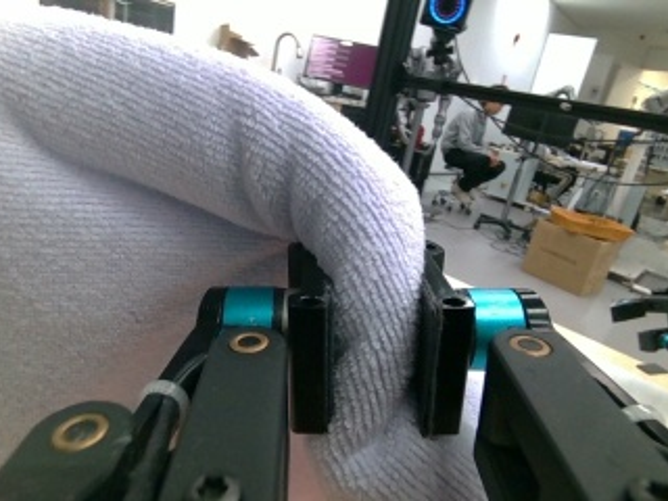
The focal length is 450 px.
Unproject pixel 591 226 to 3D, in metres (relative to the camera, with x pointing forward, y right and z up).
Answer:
(2.779, 1.554, 0.145)

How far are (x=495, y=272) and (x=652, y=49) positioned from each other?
3775 millimetres

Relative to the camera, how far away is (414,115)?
3672 millimetres

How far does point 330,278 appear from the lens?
0.08 m

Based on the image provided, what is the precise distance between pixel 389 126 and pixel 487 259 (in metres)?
1.97

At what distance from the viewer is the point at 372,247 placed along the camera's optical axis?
82mm

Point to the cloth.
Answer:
(147, 209)

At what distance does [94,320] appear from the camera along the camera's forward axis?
0.10 m

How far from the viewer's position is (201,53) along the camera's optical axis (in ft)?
0.27

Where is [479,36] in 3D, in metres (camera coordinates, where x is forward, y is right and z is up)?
(4.833, 1.533, 2.268)

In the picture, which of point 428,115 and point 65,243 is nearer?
point 65,243

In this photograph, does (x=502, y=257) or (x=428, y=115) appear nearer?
(x=502, y=257)

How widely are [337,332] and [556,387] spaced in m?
0.04

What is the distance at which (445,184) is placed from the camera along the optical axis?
14.777 feet

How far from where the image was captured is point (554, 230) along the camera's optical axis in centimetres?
292.8

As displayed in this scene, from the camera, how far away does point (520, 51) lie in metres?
5.14

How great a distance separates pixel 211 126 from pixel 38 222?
0.04 m

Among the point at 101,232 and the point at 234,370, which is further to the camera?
the point at 101,232
